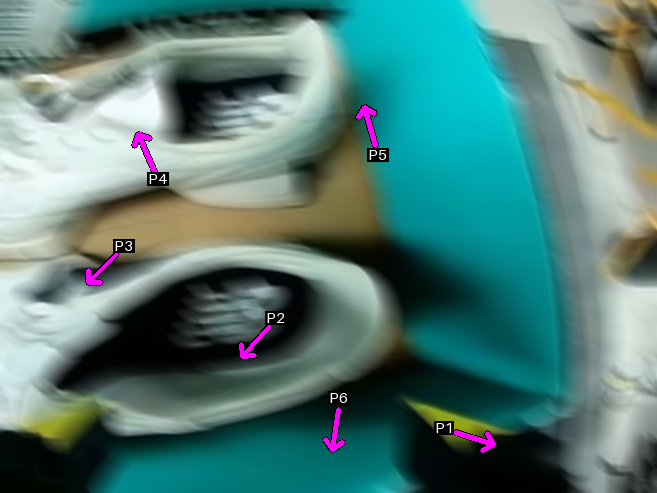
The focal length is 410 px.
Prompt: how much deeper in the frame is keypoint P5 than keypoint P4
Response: around 13.3 cm

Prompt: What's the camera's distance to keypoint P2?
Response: around 21.5 cm

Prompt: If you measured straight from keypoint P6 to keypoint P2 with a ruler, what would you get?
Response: around 7.8 cm

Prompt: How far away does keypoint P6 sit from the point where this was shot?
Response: around 16.3 cm

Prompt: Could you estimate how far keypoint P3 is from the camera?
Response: around 16.8 cm

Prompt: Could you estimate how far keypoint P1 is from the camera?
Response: around 8.0 cm

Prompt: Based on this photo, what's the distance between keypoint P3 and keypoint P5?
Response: around 22.3 cm

